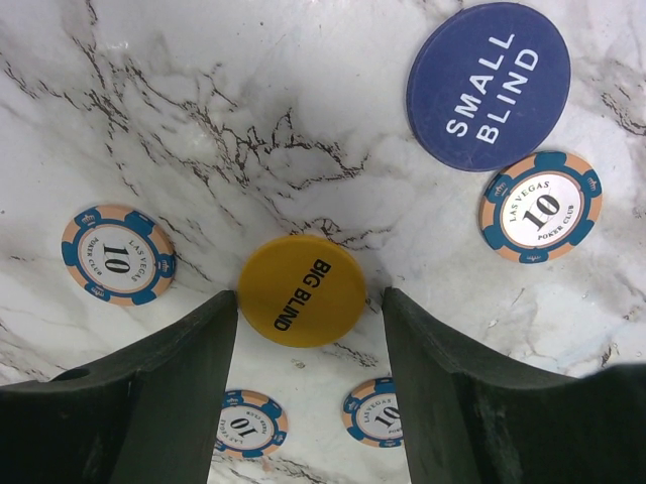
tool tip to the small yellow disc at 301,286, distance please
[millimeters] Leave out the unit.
8

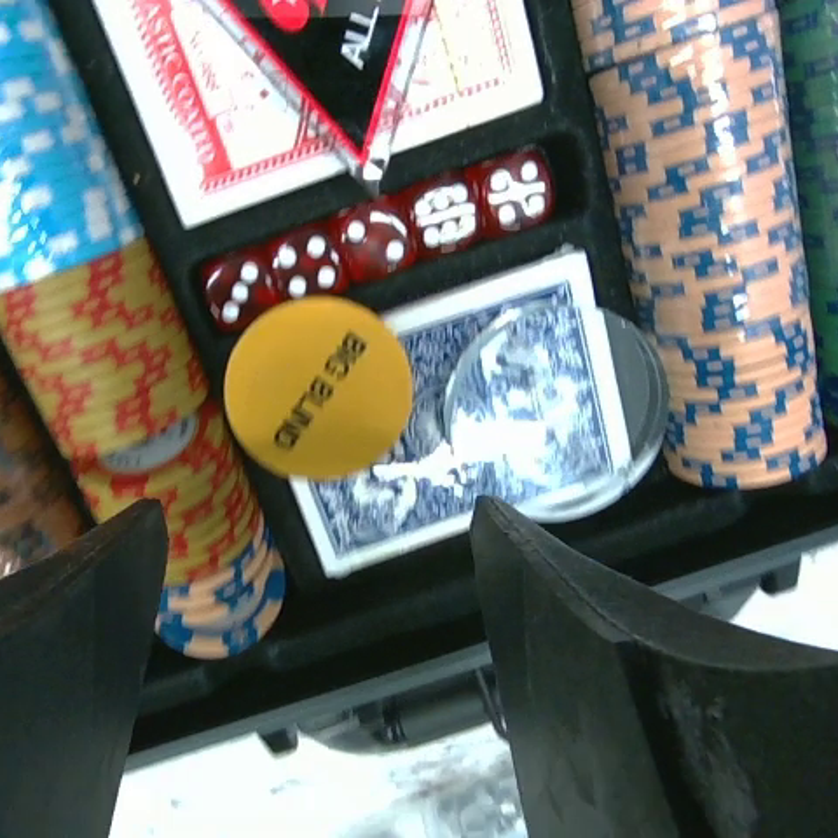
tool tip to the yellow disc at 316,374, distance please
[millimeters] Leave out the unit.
39

